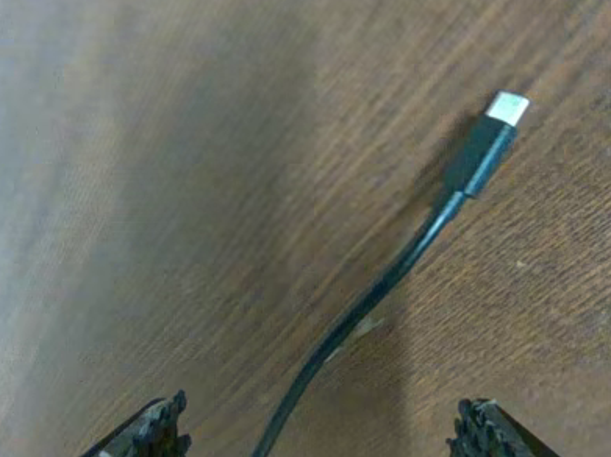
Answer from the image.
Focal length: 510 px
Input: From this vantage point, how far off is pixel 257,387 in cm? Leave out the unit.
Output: 18.1
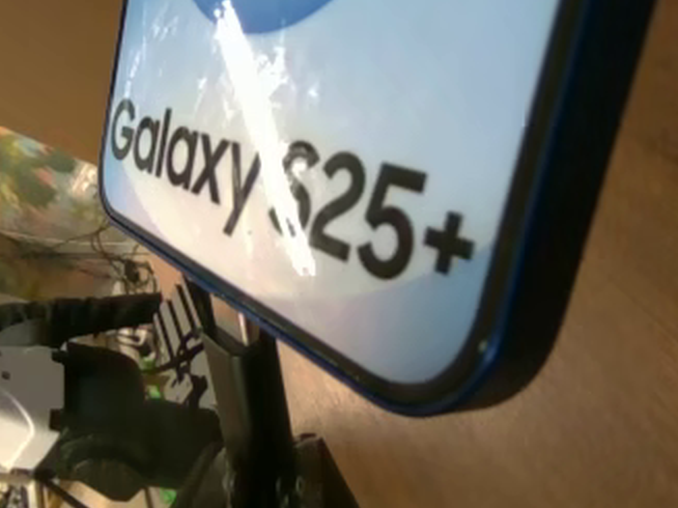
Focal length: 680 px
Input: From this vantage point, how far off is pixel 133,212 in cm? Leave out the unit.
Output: 9.2
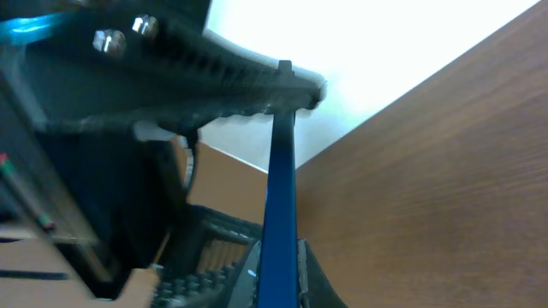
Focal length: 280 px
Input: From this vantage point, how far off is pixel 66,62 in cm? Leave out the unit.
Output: 7.1
